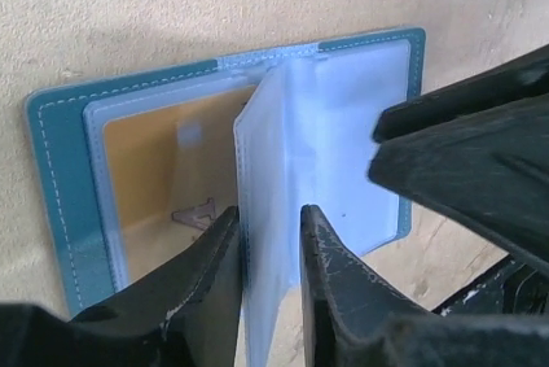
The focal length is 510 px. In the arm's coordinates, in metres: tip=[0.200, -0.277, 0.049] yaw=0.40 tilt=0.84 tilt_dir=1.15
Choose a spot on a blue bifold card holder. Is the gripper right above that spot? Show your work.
Blue bifold card holder: pixel (145, 156)
Going straight down, the gripper lands at: (215, 182)
Offset right in the picture ≈ -0.024 m
Offset up in the picture ≈ 0.015 m
Picture right, in the arm's axes = (cos(yaw), sin(yaw)) = (cos(0.40), sin(0.40)) = (0.921, 0.389)
Picture up, in the arm's axes = (-sin(yaw), cos(yaw)) = (-0.389, 0.921)
Move = offset right × picture right + offset up × picture up = -0.024 × (0.921, 0.389) + 0.015 × (-0.389, 0.921) = (-0.028, 0.004) m
Target = tip + move = (0.200, -0.277) + (-0.028, 0.004) = (0.172, -0.273) m
Length of the move = √((-0.028)² + 0.004²) = 0.028 m
Lined up (within 0.02 m)? 0.028 ≥ 0.02, so no
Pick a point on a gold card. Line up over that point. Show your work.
Gold card: pixel (171, 156)
Going straight down, the gripper lands at: (215, 182)
Offset right in the picture ≈ -0.016 m
Offset up in the picture ≈ 0.013 m
Picture right, in the arm's axes = (cos(yaw), sin(yaw)) = (cos(0.40), sin(0.40)) = (0.921, 0.389)
Picture up, in the arm's axes = (-sin(yaw), cos(yaw)) = (-0.389, 0.921)
Move = offset right × picture right + offset up × picture up = -0.016 × (0.921, 0.389) + 0.013 × (-0.389, 0.921) = (-0.020, 0.006) m
Target = tip + move = (0.200, -0.277) + (-0.020, 0.006) = (0.180, -0.271) m
Length of the move = √((-0.020)² + 0.006²) = 0.021 m
Lined up before the move (within 0.02 m)? 0.021 ≥ 0.02, so no
